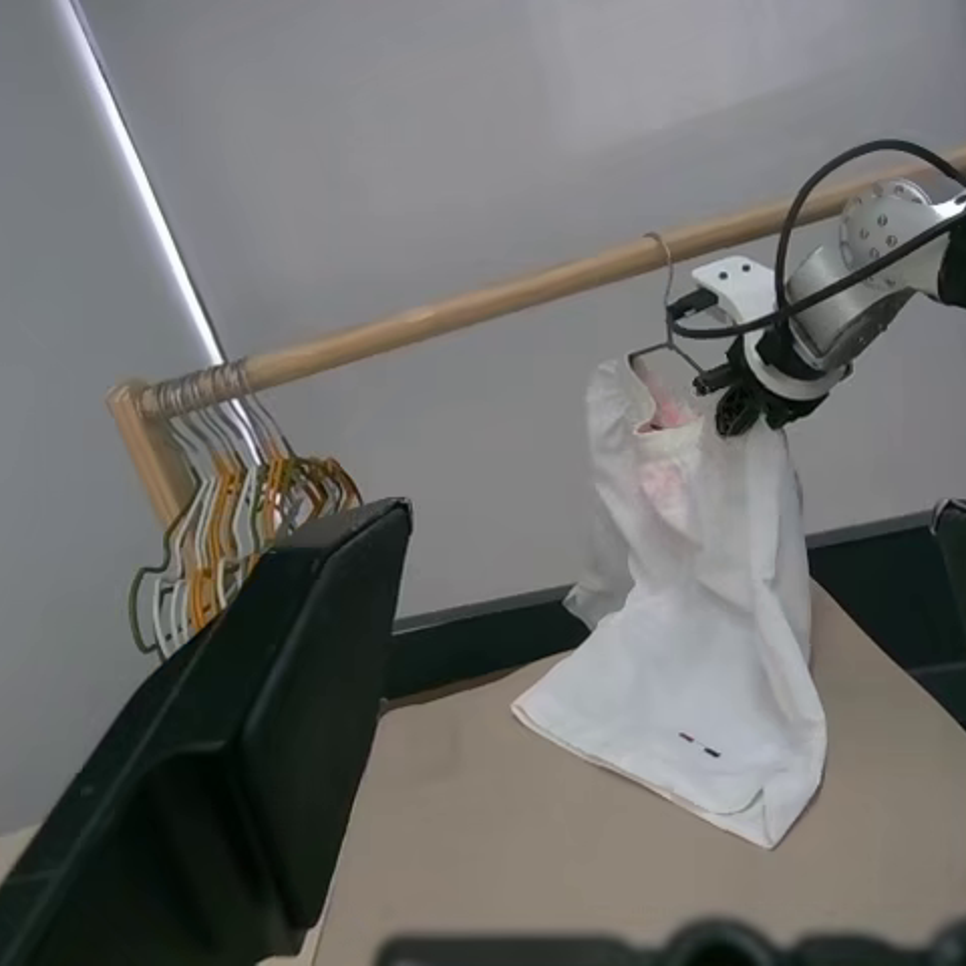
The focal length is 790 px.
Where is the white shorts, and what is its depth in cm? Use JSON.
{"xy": [697, 604], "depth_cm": 64.7}
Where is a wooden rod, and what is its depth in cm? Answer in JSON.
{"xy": [457, 314], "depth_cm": 64.7}
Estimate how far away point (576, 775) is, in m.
0.524
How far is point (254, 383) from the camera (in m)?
0.640
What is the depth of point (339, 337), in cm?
65.0
